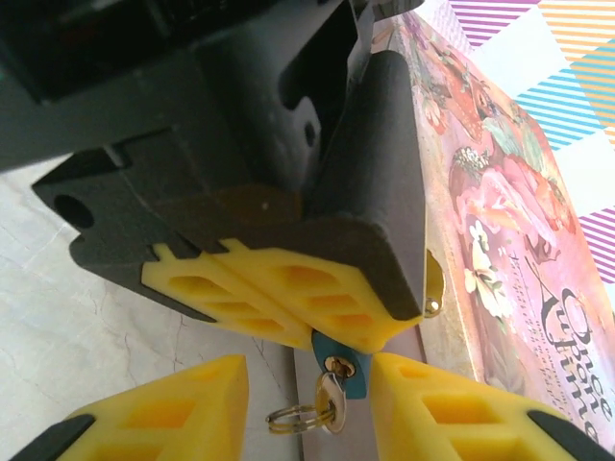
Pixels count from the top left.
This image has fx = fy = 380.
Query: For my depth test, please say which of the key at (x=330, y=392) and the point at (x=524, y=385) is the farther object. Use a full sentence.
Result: Between the point at (x=524, y=385) and the key at (x=330, y=392), the one that lies farther from the camera is the point at (x=524, y=385).
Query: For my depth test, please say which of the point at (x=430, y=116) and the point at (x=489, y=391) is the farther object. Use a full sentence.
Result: Between the point at (x=489, y=391) and the point at (x=430, y=116), the one that lies farther from the camera is the point at (x=430, y=116).
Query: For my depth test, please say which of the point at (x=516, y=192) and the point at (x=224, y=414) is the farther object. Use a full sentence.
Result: Between the point at (x=224, y=414) and the point at (x=516, y=192), the one that lies farther from the camera is the point at (x=516, y=192).
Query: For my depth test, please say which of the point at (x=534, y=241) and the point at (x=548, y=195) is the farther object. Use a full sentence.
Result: Between the point at (x=548, y=195) and the point at (x=534, y=241), the one that lies farther from the camera is the point at (x=548, y=195).
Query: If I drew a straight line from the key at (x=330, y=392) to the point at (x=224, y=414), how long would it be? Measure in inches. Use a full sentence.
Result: The key at (x=330, y=392) and the point at (x=224, y=414) sit about 1.2 in from each other.
